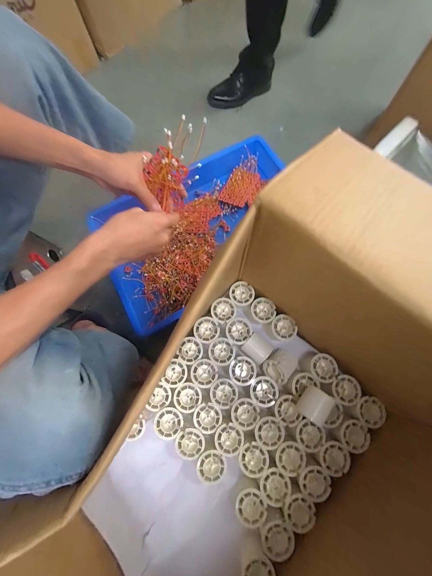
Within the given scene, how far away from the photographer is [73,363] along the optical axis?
264 mm

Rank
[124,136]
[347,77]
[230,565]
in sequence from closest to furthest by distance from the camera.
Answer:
[230,565] → [124,136] → [347,77]

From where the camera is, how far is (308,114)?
1.174 meters

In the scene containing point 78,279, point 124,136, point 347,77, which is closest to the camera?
point 78,279

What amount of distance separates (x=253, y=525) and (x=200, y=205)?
784 millimetres

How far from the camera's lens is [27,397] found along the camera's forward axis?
0.219m

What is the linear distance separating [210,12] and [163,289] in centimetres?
157.8

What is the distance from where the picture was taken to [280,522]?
1.325 ft

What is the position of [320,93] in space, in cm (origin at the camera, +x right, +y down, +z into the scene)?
(50.6, -93.8, 111.0)

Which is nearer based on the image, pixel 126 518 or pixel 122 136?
pixel 126 518

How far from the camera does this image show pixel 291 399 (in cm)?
45.3

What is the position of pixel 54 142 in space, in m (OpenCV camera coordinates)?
(-0.228, -0.205, 0.324)

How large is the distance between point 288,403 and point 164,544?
0.337 metres

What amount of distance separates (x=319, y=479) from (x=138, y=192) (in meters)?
0.591

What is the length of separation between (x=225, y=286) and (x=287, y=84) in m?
1.232

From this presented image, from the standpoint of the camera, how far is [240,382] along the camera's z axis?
1.518ft

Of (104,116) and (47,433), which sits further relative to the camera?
(104,116)

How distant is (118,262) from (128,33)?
1582 millimetres

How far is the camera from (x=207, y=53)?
1.285 metres

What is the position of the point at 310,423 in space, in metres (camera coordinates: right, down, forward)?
(0.181, 0.259, 0.441)

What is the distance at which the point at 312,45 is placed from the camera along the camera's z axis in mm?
1008

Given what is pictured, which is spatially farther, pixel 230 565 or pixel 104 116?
pixel 104 116

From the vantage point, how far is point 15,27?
316 millimetres
